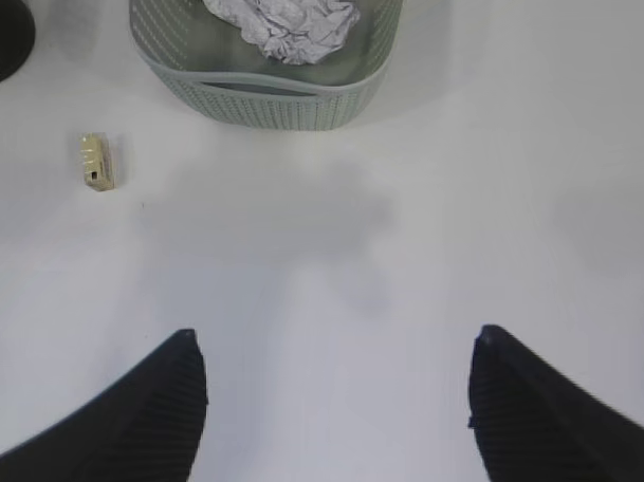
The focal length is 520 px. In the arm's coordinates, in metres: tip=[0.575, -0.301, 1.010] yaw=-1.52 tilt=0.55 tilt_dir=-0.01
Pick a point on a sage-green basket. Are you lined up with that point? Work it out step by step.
Sage-green basket: pixel (213, 90)
Where the gripper would land: (317, 312)
Error right in the image ≈ -0.058 m
Error up in the image ≈ 0.124 m
Image right, in the arm's axes = (cos(yaw), sin(yaw)) = (cos(-1.52), sin(-1.52)) = (0.051, -0.999)
Image up, in the arm's axes = (-sin(yaw), cos(yaw)) = (0.999, 0.051)
Move = error right × image right + error up × image up = -0.058 × (0.051, -0.999) + 0.124 × (0.999, 0.051) = (0.121, 0.064) m
Target = tip + move = (0.575, -0.301) + (0.121, 0.064) = (0.696, -0.237) m
Distance to move = √(0.121² + 0.064²) = 0.137 m
Lined up (within 0.02 m)? 0.137 ≥ 0.02, so no
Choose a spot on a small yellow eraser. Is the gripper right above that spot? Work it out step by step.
Small yellow eraser: pixel (95, 155)
Where the gripper would land: (317, 312)
Error right in the image ≈ -0.142 m
Error up in the image ≈ 0.102 m
Image right, in the arm's axes = (cos(yaw), sin(yaw)) = (cos(-1.52), sin(-1.52)) = (0.051, -0.999)
Image up, in the arm's axes = (-sin(yaw), cos(yaw)) = (0.999, 0.051)
Move = error right × image right + error up × image up = -0.142 × (0.051, -0.999) + 0.102 × (0.999, 0.051) = (0.095, 0.147) m
Target = tip + move = (0.575, -0.301) + (0.095, 0.147) = (0.670, -0.154) m
Distance to move = √(0.095² + 0.147²) = 0.175 m
Lined up (within 0.02 m)? 0.175 ≥ 0.02, so no
